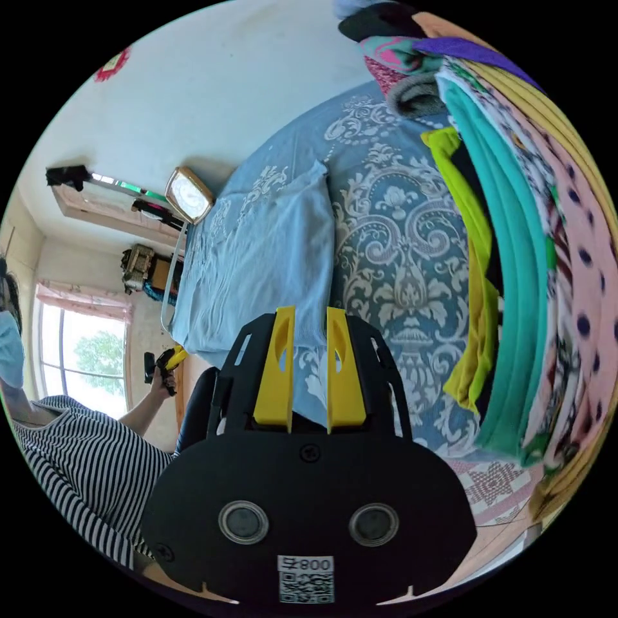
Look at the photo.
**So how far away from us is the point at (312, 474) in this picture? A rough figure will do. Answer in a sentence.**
The camera sees the point at (312, 474) at a depth of 4 cm.

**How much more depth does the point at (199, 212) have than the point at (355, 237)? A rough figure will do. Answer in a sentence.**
With the point at (355, 237) set to zero depth, the point at (199, 212) sits at 89 cm.

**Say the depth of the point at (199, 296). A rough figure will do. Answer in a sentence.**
From the viewpoint of this photo, the point at (199, 296) is 77 cm away.

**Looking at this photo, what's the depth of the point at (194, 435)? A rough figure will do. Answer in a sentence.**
Looking through the camera, the point at (194, 435) is about 47 cm away.

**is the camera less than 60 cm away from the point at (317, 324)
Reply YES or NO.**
YES.

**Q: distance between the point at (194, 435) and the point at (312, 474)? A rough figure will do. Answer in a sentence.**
The segment joining the point at (194, 435) and the point at (312, 474) has a length of 70 cm.

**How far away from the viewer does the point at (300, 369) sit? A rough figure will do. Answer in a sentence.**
The point at (300, 369) sits 33 cm from the camera.

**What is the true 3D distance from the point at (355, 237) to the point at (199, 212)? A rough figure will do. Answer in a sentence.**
The direct distance between the point at (355, 237) and the point at (199, 212) works out to 152 cm.

